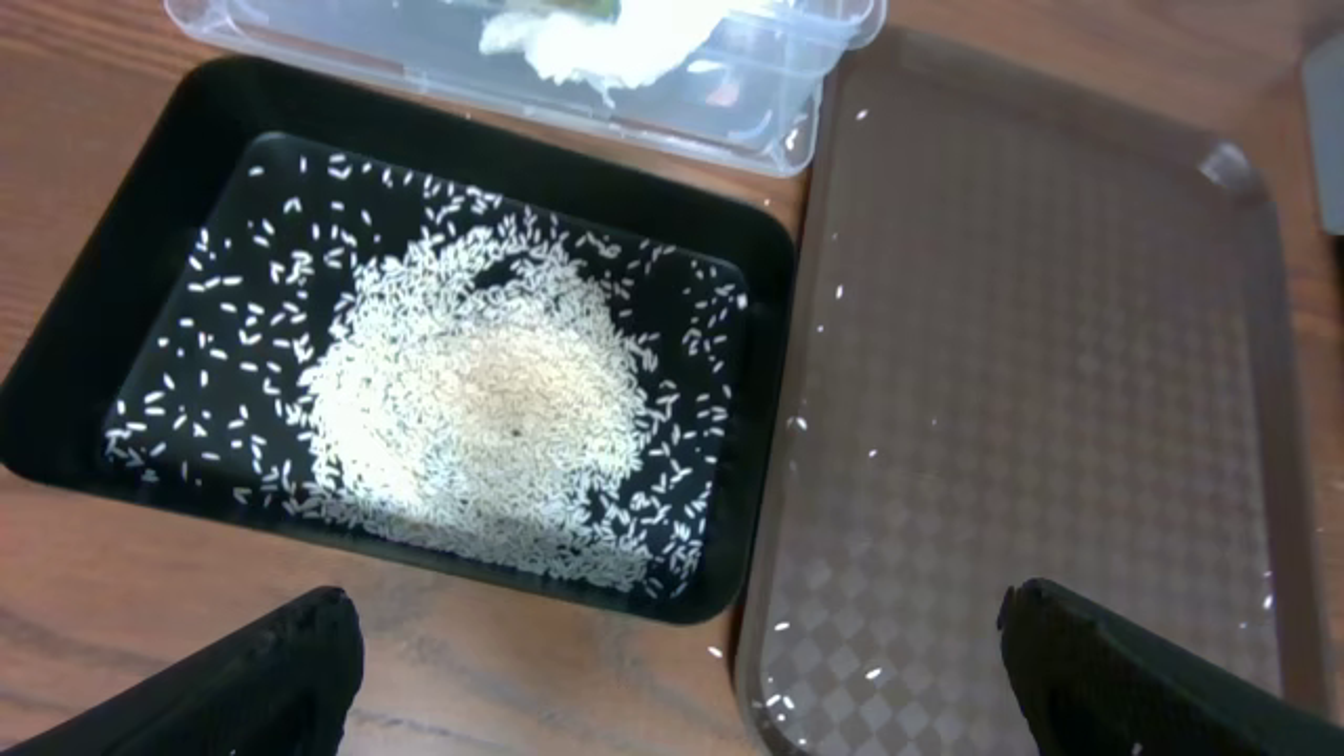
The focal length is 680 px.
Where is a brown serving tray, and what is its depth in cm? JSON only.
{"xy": [1042, 431], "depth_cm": 35.6}
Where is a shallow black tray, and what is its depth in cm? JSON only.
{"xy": [244, 97], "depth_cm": 29.9}
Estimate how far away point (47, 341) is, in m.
0.243
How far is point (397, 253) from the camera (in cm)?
31.5
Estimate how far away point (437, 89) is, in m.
0.343
